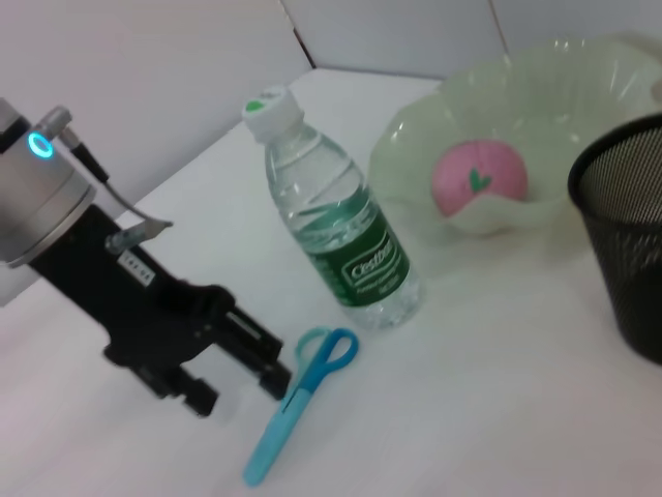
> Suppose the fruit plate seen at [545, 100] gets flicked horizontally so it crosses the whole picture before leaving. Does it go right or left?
left
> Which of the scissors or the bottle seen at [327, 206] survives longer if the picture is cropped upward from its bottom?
the bottle
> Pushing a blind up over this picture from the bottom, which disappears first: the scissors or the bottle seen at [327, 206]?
the scissors
